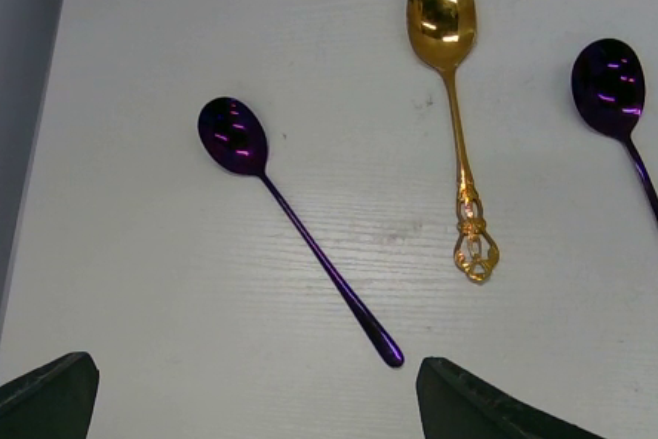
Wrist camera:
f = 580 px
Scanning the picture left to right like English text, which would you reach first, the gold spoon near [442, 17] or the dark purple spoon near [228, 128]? the dark purple spoon
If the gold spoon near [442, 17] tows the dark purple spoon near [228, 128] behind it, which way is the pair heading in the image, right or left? right
